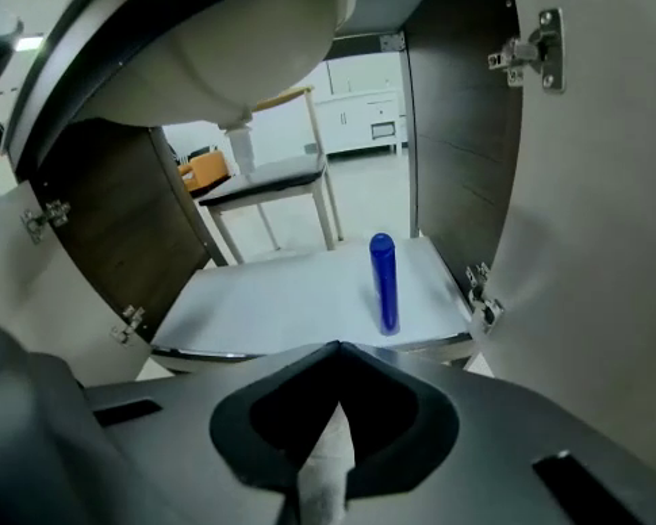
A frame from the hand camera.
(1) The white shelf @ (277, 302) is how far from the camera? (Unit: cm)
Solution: 43 centimetres.
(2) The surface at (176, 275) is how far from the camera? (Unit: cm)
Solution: 53 centimetres.
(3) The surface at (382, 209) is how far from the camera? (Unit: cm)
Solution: 121 centimetres.
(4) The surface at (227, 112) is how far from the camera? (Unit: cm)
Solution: 26 centimetres.
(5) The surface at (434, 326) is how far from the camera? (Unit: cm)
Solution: 32 centimetres.
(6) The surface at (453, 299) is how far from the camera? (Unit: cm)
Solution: 34 centimetres.
